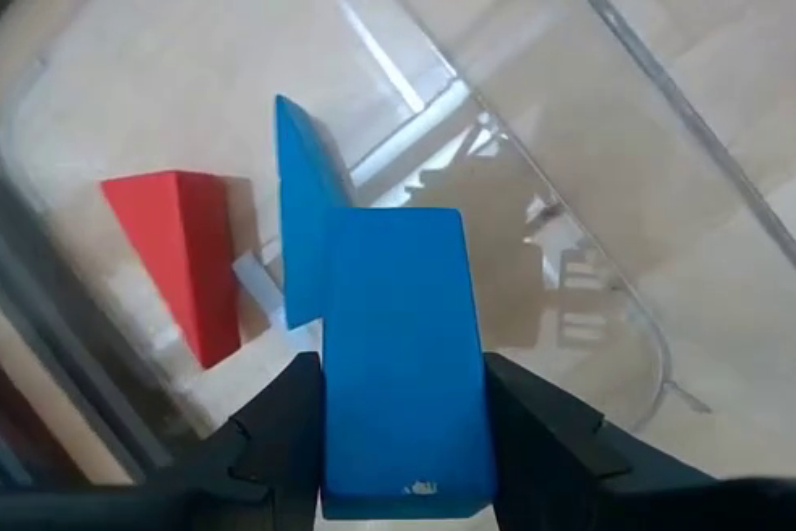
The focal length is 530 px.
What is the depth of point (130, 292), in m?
0.196
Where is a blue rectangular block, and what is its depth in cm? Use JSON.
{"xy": [400, 347], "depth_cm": 9.3}
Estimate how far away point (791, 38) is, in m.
0.144
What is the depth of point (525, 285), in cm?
16.8
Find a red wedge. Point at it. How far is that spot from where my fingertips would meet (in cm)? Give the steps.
Where the fingertips would meet: at (392, 389), depth ≈ 11.0 cm
Red wedge: at (190, 261), depth ≈ 15.7 cm
Ahead = object depth - fingertip depth = 15.7 - 11.0 = 4.7 cm
Right of the fingertips ≈ -5.6 cm
Down from the fingertips ≈ -3.0 cm
Distance = sqrt(ahead^2 + right^2 + down^2) = sqrt(4.7^2 + (-5.6)^2 + (-3.0)^2) = 7.9 cm
